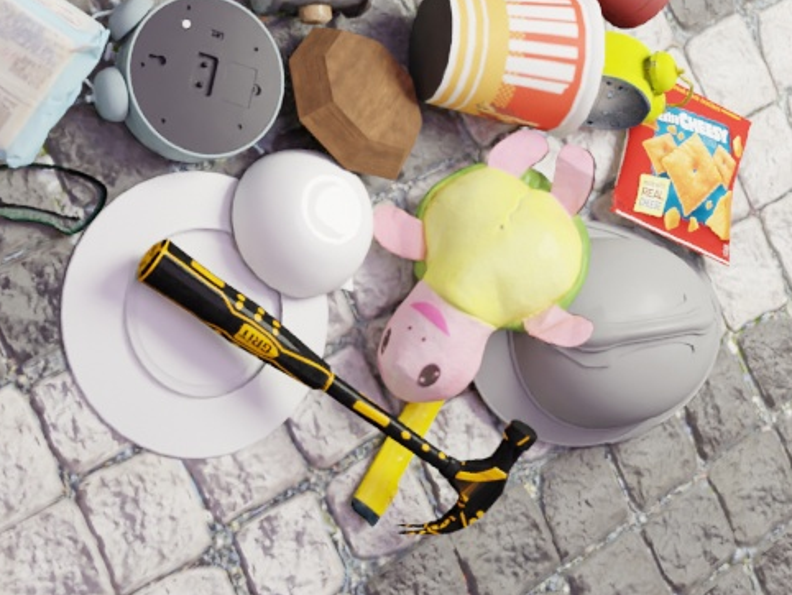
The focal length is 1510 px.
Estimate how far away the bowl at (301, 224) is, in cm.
112.8
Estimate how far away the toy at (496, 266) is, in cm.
116.0
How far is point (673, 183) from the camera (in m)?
1.297
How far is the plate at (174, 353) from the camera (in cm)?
110.2
